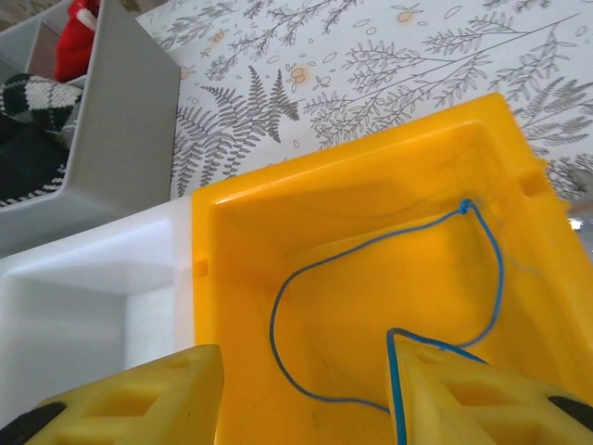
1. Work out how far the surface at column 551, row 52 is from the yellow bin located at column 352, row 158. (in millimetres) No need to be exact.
149
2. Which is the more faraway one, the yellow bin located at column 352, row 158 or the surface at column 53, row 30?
surface at column 53, row 30
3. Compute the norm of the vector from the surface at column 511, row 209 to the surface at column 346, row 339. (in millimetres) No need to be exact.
102
